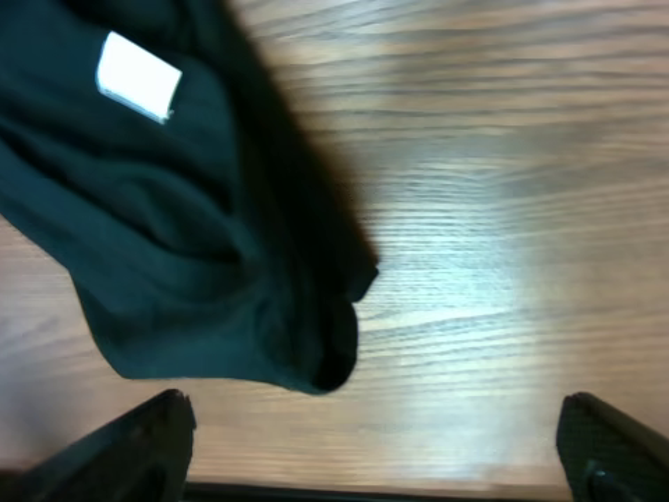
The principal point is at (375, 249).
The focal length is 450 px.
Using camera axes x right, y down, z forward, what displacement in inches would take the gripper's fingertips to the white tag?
[-4.4, -4.5, 4.6]
